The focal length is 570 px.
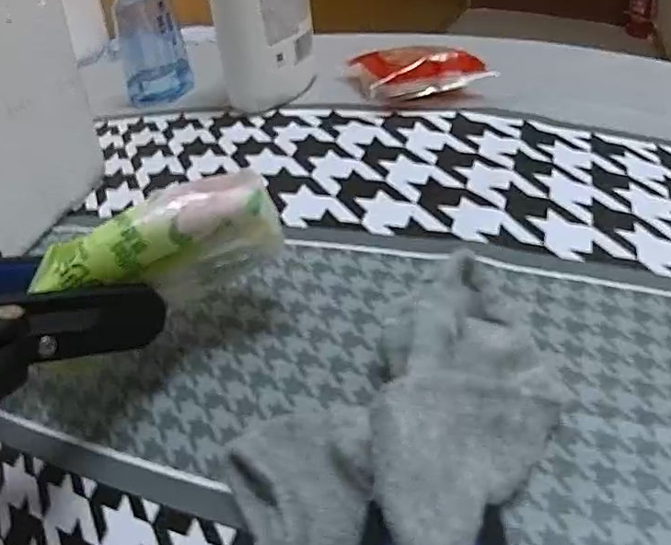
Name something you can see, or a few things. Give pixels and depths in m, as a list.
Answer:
- grey sock (449, 448): 0.111 m
- blue spray bottle (144, 41): 0.368 m

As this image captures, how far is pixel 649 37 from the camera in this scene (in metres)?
2.874

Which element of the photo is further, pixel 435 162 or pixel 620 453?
pixel 435 162

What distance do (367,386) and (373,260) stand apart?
0.191 ft

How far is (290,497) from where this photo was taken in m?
0.129

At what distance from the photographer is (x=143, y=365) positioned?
0.183 metres

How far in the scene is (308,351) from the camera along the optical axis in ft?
0.575

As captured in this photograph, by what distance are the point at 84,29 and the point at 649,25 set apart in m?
3.038

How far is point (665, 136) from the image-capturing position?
266mm

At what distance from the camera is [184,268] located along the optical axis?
15.5cm

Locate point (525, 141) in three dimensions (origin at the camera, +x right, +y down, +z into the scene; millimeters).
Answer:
(92, -69, 268)

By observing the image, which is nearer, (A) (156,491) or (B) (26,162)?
(A) (156,491)

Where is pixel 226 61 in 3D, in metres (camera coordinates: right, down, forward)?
(-0.068, -0.127, 0.318)

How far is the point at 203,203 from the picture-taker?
15.0 centimetres

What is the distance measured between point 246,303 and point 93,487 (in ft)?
0.269

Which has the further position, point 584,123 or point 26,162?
point 584,123

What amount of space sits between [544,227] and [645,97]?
0.179 m

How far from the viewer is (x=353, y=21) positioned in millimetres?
1823
